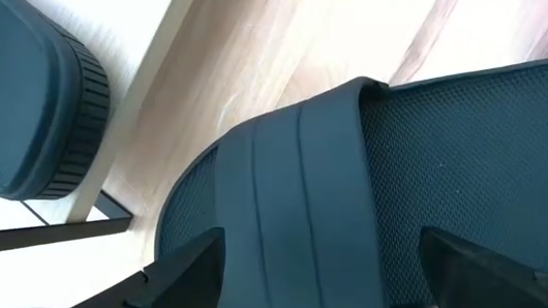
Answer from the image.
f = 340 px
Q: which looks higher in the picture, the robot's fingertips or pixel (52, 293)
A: In the picture, the robot's fingertips appear higher than pixel (52, 293).
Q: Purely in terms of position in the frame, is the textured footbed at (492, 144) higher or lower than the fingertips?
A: The textured footbed at (492, 144) is higher in the frame.
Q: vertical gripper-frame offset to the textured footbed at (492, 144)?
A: Target offset 0.026 meters up.
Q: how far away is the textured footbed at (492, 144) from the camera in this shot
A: It's 0.124 meters away.
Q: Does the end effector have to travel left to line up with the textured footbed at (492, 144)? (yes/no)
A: no
